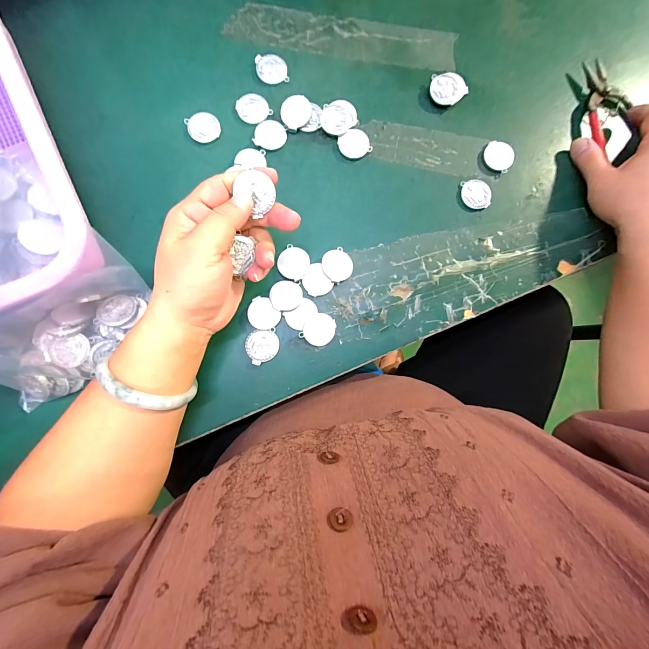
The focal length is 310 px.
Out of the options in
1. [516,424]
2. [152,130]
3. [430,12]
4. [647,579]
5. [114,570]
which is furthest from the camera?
[430,12]

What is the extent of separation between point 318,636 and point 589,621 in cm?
11.2

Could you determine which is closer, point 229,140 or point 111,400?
point 111,400

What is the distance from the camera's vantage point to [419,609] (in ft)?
0.47

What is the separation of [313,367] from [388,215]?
0.536 ft

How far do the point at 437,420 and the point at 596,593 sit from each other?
11.0 cm

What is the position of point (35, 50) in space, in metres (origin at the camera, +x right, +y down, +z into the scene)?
(-0.271, -0.257, 0.290)

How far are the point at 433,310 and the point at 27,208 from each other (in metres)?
0.36

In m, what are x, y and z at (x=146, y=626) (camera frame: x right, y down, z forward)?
(-0.079, 0.134, 0.138)

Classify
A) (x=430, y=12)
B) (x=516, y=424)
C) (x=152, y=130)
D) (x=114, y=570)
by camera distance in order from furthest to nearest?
(x=430, y=12), (x=152, y=130), (x=516, y=424), (x=114, y=570)

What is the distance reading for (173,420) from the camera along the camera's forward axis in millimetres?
238

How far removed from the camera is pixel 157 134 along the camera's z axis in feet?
0.96

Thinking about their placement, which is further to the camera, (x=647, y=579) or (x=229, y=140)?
(x=229, y=140)

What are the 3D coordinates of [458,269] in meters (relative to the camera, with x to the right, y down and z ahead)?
(0.130, -0.054, 0.301)

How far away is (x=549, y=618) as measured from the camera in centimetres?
13.1

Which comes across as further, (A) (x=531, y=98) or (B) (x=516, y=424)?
(A) (x=531, y=98)

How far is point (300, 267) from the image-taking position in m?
0.28

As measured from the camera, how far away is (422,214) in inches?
12.03

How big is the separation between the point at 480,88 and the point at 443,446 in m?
0.35

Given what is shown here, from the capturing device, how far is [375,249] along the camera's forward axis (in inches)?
11.74

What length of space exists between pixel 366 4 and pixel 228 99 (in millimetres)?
178

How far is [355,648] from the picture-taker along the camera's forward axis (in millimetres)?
126

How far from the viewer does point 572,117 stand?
319 millimetres
